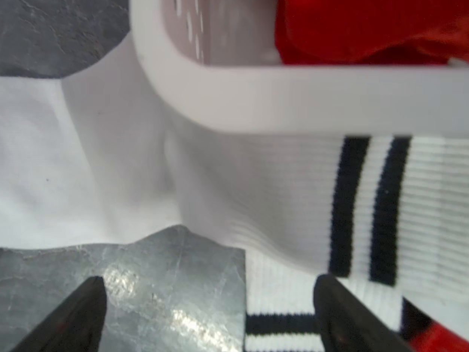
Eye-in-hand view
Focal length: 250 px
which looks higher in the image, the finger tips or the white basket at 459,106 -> The white basket at 459,106 is higher in the image.
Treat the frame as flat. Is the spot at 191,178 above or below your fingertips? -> In the frame, the spot at 191,178 is above the fingertips.
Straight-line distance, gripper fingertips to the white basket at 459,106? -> Something like 8.9 cm.
